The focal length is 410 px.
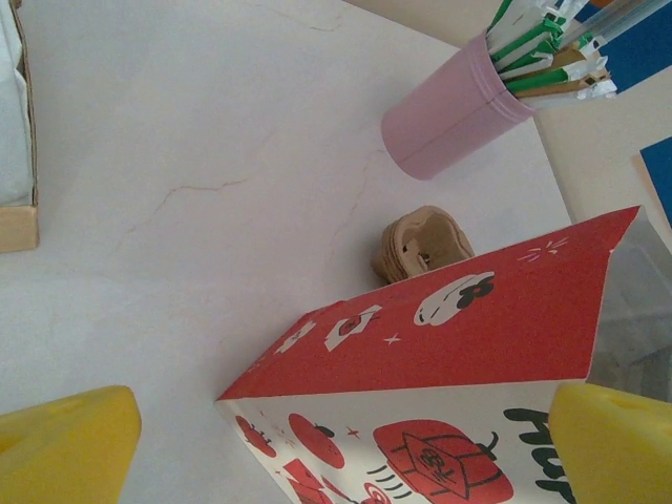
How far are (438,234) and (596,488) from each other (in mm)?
367

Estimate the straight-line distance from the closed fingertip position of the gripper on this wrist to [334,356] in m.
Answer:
0.13

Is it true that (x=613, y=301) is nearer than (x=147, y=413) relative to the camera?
Yes

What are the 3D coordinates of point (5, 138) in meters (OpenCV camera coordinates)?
(-0.202, -0.069, 0.250)

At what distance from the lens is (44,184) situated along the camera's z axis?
0.931 feet

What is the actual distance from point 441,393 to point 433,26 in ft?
2.24

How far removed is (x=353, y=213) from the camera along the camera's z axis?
0.44 meters

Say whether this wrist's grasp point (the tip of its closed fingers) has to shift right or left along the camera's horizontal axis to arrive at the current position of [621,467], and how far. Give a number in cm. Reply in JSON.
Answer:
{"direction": "right", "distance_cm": 4.8}

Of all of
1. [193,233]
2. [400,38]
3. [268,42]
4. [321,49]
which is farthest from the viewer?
[400,38]

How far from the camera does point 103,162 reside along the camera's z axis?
0.31 m

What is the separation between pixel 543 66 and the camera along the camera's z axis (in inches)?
14.11

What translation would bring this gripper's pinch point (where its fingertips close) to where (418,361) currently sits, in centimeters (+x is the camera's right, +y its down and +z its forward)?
(3.0, 0.8, 6.6)

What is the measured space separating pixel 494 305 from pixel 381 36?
1.743 ft

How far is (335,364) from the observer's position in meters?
0.21

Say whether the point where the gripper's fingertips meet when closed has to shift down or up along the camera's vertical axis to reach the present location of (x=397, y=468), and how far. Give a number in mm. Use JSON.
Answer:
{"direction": "down", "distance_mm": 61}

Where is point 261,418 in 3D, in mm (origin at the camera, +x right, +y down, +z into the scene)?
(-47, 105, 259)

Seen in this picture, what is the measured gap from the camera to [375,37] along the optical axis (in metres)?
0.57

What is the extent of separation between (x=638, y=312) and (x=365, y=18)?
0.52 meters

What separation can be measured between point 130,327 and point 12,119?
151mm

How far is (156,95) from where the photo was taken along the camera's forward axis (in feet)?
1.16

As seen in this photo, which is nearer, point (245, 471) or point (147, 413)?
point (147, 413)

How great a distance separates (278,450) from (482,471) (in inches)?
6.42

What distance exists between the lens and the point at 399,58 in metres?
0.59

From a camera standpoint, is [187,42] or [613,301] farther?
[187,42]

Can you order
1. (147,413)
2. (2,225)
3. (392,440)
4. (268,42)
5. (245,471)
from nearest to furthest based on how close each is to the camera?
1. (392,440)
2. (2,225)
3. (147,413)
4. (245,471)
5. (268,42)

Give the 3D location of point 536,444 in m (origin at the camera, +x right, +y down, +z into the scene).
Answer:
(0.059, 0.058, 0.122)

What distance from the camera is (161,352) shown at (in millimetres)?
293
